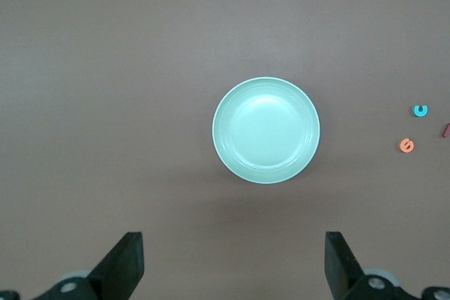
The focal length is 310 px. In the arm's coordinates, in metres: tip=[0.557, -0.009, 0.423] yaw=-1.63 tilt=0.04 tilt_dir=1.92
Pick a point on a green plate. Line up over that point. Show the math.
Green plate: at (265, 120)
Spot straight below the gripper: (258, 131)
Offset right in the picture: about 0.013 m
Offset up in the picture: about 0.021 m
Picture right, in the arm's axes = (cos(yaw), sin(yaw)) = (cos(-1.63), sin(-1.63)) = (-0.059, -0.998)
Picture up, in the arm's axes = (-sin(yaw), cos(yaw)) = (0.998, -0.059)
Move = offset right * picture right + offset up * picture up = 0.013 * (-0.059, -0.998) + 0.021 * (0.998, -0.059) = (0.020, -0.014) m
New position = tip + move = (0.557, -0.009) + (0.020, -0.014) = (0.577, -0.023) m
Length of the move = sqrt(0.020^2 + (-0.014)^2) = 0.024 m
Already lined up (within 0.02 m)? 0.024 >= 0.02, so no
